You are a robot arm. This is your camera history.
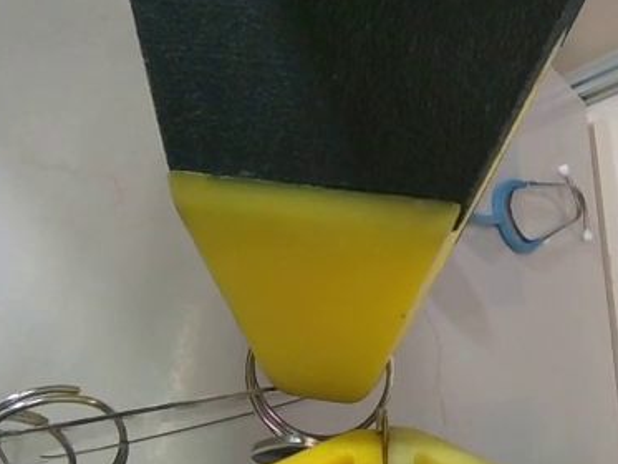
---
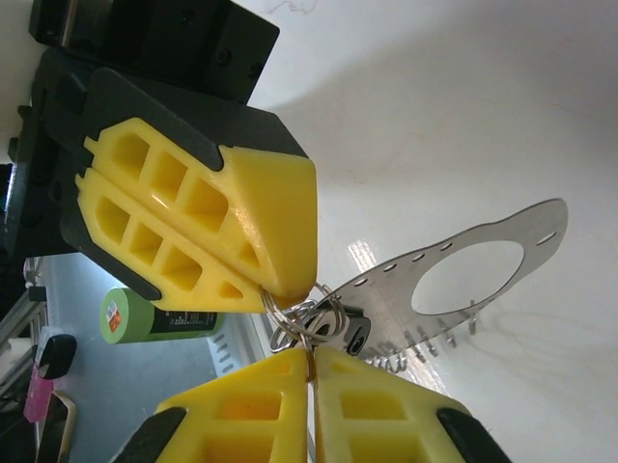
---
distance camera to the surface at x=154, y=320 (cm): 33.1
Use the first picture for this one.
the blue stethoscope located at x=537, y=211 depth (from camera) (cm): 60.2
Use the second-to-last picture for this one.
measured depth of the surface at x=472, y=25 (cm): 7.0
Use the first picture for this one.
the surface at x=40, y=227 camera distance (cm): 27.9
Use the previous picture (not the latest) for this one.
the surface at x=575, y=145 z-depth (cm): 72.8
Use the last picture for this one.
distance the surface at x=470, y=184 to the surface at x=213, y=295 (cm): 22.9
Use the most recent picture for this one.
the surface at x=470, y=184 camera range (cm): 27.2
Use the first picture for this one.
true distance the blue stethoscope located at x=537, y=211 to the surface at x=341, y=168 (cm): 57.0
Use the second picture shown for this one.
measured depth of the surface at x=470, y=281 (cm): 26.1
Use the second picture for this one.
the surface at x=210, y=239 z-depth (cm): 9.3
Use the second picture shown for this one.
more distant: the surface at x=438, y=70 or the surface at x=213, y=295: surface at x=438, y=70
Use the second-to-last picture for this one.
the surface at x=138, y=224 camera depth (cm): 31.1
